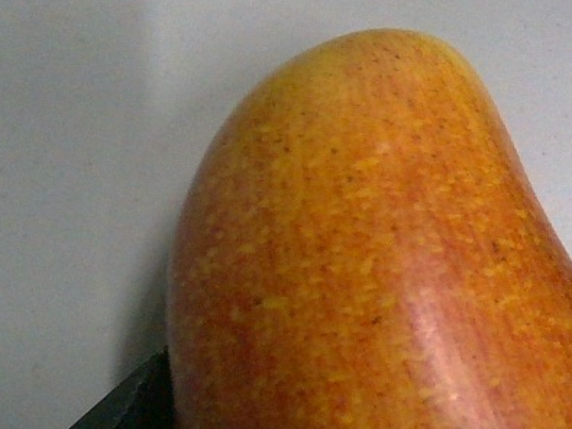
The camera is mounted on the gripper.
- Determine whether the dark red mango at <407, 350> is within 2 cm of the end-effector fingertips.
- no
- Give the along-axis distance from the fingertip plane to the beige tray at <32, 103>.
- 46 mm
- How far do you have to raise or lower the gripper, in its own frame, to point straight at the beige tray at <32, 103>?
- up: 34 mm
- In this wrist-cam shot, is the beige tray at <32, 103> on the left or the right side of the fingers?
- left
